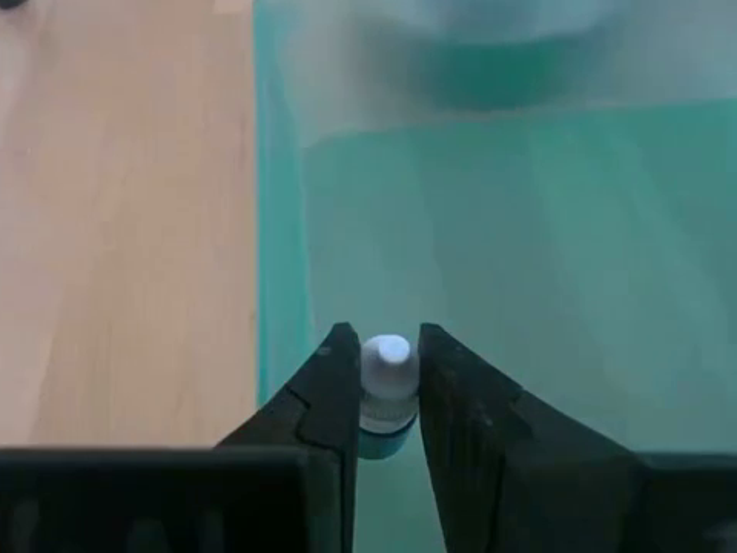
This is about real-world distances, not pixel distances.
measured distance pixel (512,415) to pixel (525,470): 1.4 centimetres.
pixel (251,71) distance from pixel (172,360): 15.3 centimetres.
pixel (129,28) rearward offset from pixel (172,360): 9.3 centimetres.
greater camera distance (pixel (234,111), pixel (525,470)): Pixel (234,111).
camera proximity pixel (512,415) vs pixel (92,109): Pixel (512,415).
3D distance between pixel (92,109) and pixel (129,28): 6.5 centimetres.
